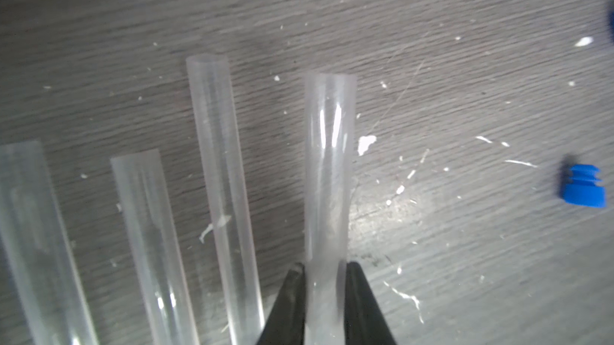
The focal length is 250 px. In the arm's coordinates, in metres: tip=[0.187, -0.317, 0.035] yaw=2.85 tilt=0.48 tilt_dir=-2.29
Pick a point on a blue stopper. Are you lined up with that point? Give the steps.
Blue stopper: at (584, 193)
Going straight down, the gripper lands at: (306, 250)
Offset right in the image: about 0.149 m
Offset up in the image: about 0.021 m
Image right, in the arm's axes = (cos(yaw), sin(yaw)) = (cos(2.85), sin(2.85)) = (-0.958, 0.287)
Image up, in the arm's axes = (-sin(yaw), cos(yaw)) = (-0.287, -0.958)
Move = offset right * image right + offset up * image up = 0.149 * (-0.958, 0.287) + 0.021 * (-0.287, -0.958) = (-0.149, 0.023) m
Target = tip + move = (0.187, -0.317) + (-0.149, 0.023) = (0.038, -0.294) m
Length of the move = sqrt((-0.149)^2 + 0.023^2) = 0.151 m
Lined up (within 0.02 m)? 0.151 >= 0.02, so no
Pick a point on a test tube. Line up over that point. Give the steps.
Test tube: at (137, 168)
Going straight down, the gripper lands at: (306, 250)
Offset right in the image: about -0.070 m
Offset up in the image: about 0.039 m
Image right, in the arm's axes = (cos(yaw), sin(yaw)) = (cos(2.85), sin(2.85)) = (-0.958, 0.287)
Image up, in the arm's axes = (-sin(yaw), cos(yaw)) = (-0.287, -0.958)
Move = offset right * image right + offset up * image up = -0.070 * (-0.958, 0.287) + 0.039 * (-0.287, -0.958) = (0.056, -0.057) m
Target = tip + move = (0.187, -0.317) + (0.056, -0.057) = (0.243, -0.374) m
Length of the move = sqrt(0.056^2 + (-0.057)^2) = 0.080 m
Lined up before moving (within 0.02 m)? 0.080 >= 0.02, so no
